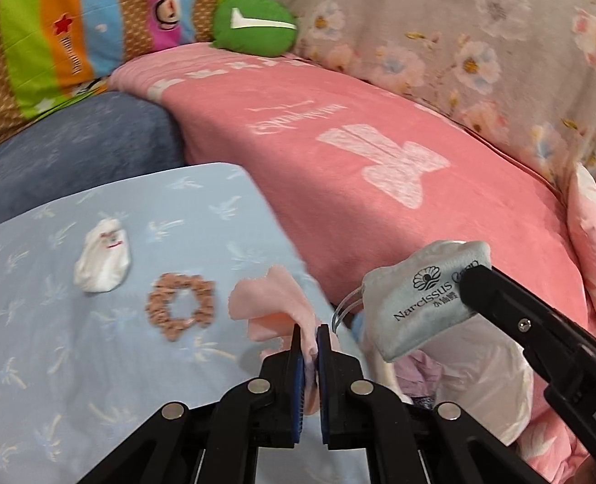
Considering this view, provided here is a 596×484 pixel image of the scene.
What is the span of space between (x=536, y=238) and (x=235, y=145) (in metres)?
0.640

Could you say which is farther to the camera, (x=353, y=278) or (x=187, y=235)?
(x=353, y=278)

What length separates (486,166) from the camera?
597mm

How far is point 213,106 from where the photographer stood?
51.7 cm

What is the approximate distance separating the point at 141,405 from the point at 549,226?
2.737ft

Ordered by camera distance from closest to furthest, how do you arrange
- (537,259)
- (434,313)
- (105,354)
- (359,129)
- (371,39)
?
(434,313) → (105,354) → (537,259) → (359,129) → (371,39)

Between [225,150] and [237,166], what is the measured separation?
8.4 cm

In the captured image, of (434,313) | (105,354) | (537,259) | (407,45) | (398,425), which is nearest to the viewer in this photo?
(398,425)

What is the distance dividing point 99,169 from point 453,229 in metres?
0.715

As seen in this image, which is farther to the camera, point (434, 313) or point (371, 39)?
point (371, 39)

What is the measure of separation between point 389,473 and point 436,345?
0.453m

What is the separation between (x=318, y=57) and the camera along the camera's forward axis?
0.959 m

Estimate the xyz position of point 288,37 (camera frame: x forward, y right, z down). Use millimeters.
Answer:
(927, -53, -845)

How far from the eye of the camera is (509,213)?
46.8 cm

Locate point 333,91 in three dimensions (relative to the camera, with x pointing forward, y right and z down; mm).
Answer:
(710, 94, -430)

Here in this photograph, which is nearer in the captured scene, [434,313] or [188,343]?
[434,313]

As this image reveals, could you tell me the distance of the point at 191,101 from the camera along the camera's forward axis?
21.24 inches

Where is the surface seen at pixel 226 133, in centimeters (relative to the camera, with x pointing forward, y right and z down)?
(49.5, -13.8, -20.7)

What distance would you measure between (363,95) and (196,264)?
2.292 feet

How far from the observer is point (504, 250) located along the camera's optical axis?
15.00 inches

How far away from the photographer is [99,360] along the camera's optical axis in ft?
0.672

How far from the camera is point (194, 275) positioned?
0.284 meters

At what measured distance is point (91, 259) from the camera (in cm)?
24.0
